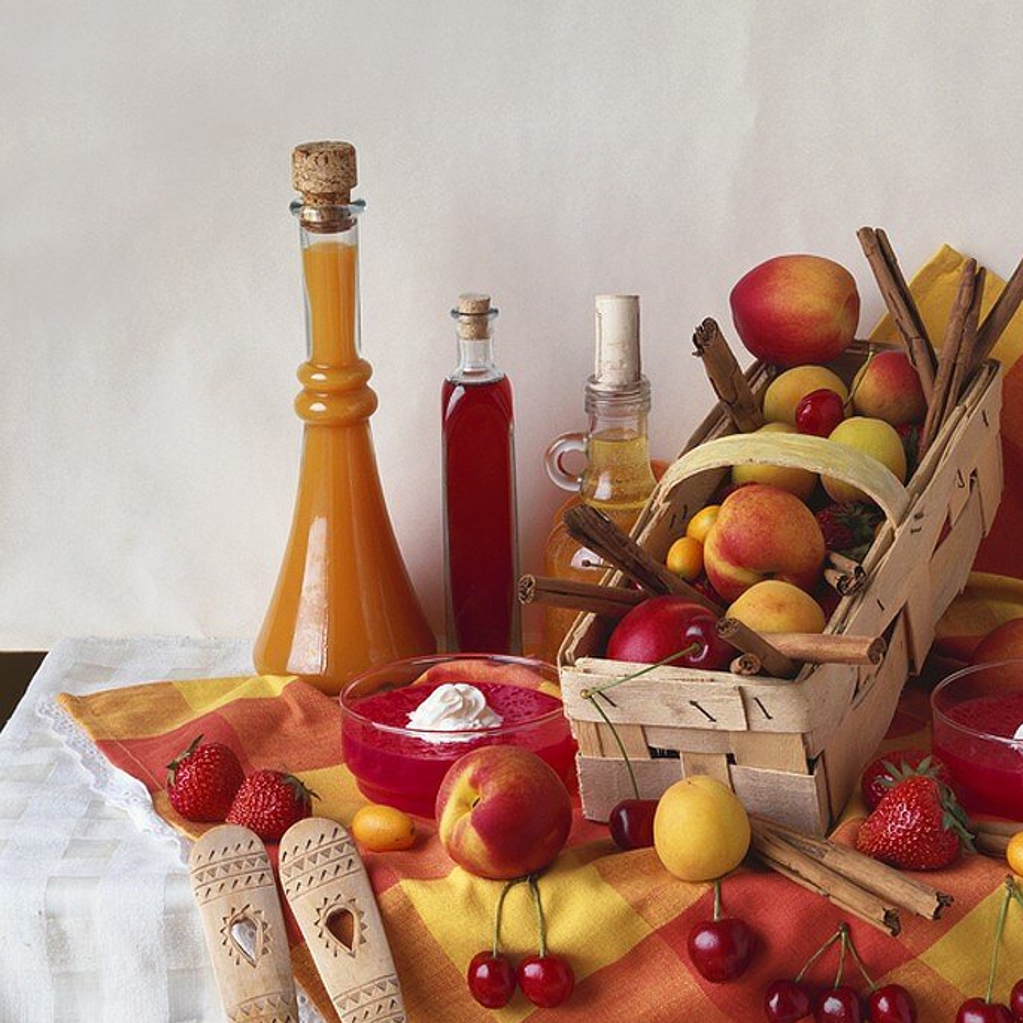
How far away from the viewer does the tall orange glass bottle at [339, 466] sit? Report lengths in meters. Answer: The camera is 1.607 m from the tall orange glass bottle at [339, 466].
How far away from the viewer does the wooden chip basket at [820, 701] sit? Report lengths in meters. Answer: The camera is 1.375 m from the wooden chip basket at [820, 701].
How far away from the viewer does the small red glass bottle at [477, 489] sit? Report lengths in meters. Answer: The camera is 1.634 m from the small red glass bottle at [477, 489].
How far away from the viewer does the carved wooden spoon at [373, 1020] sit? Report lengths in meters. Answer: The camera is 1.354 m from the carved wooden spoon at [373, 1020].
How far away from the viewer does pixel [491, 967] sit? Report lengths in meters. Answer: The camera is 1.359 m from pixel [491, 967].
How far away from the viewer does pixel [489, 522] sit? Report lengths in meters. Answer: The camera is 1.641 m from pixel [489, 522].
